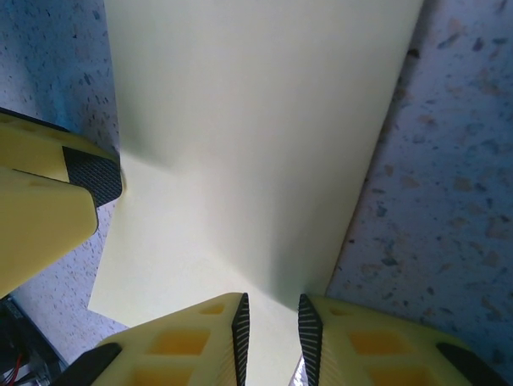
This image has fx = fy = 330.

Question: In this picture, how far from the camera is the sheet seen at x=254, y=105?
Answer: Approx. 8 cm

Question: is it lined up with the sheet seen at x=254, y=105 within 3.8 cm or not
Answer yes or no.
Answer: No

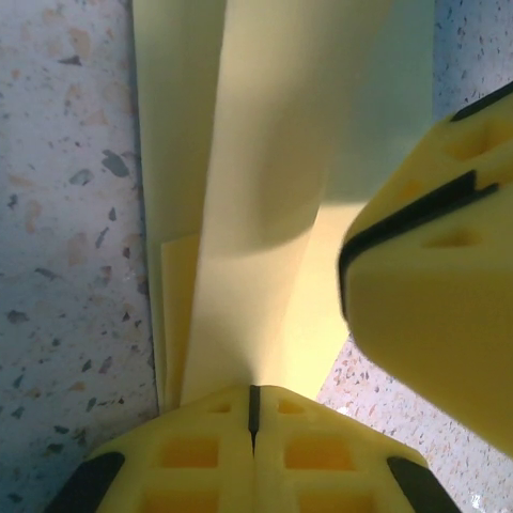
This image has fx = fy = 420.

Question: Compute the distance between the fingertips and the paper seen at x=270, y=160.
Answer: Approx. 5 cm

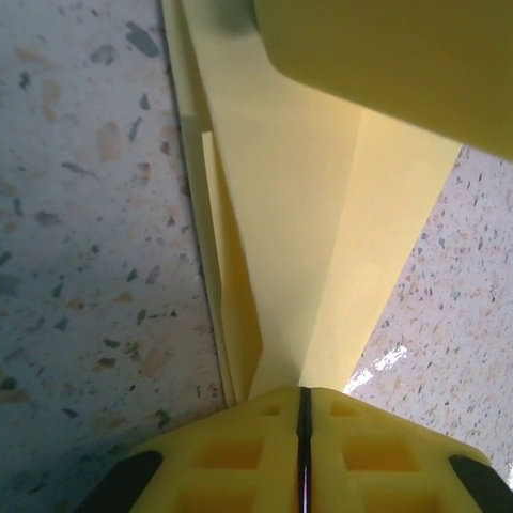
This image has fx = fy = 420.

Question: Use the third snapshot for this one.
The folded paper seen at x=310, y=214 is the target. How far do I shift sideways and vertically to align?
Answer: Right by 0 cm, up by 4 cm

